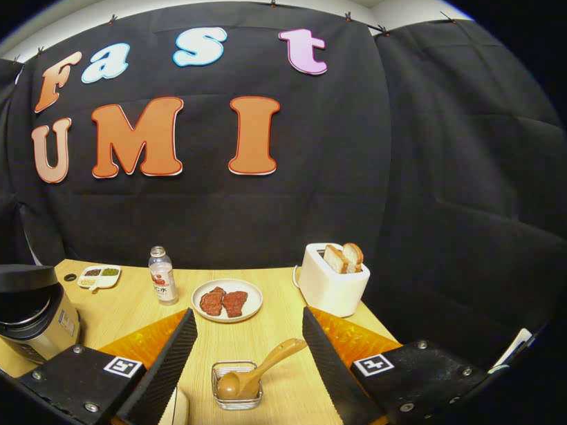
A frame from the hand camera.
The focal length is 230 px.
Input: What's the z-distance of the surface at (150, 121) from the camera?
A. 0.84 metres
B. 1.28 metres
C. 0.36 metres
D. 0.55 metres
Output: D. 0.55 metres
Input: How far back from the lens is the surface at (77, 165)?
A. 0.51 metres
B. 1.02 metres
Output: A. 0.51 metres
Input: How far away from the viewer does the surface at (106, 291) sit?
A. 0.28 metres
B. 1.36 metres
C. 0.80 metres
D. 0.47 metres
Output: D. 0.47 metres
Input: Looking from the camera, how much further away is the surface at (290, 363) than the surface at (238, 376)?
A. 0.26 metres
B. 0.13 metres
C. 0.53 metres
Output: B. 0.13 metres
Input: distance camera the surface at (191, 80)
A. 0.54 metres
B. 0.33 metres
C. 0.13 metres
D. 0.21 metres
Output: A. 0.54 metres
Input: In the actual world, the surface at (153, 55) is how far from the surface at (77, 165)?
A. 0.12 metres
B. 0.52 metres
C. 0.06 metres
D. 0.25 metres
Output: B. 0.52 metres
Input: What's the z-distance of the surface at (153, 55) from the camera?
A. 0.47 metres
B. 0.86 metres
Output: A. 0.47 metres
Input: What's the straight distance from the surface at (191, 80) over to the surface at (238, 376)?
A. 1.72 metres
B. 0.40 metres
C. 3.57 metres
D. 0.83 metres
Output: D. 0.83 metres
